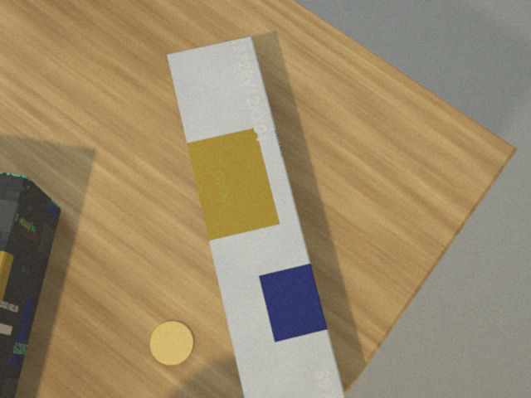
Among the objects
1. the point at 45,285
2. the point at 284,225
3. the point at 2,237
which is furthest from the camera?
the point at 45,285

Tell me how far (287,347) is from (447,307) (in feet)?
2.895

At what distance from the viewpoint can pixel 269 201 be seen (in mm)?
349

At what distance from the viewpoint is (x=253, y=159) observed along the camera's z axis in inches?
13.95

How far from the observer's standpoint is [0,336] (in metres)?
0.329

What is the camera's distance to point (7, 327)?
0.335 metres

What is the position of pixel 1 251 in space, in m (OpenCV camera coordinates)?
(-0.115, 0.023, 0.319)

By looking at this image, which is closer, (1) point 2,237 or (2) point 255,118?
(1) point 2,237

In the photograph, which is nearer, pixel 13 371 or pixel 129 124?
pixel 13 371

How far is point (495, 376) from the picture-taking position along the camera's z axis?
113.6 centimetres

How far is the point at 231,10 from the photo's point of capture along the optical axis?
1.368 ft

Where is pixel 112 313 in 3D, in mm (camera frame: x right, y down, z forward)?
(-78, 58, 373)

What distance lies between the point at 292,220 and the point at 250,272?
3.2 cm

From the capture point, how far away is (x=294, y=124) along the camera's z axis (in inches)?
15.72

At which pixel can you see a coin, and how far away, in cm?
(171, 343), 36.7 cm

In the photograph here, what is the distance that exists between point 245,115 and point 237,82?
0.018 metres

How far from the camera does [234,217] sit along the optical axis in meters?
0.347

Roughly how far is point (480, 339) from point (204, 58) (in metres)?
0.912
